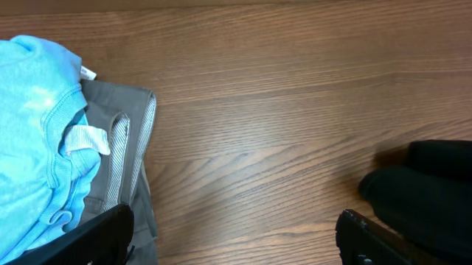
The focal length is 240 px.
side offset from the fingertips to the black garment located at (405, 193): right by 0.207 m
fingers to the black garment located at (405, 193) forward along the gripper's pointing direction: 0.158 m
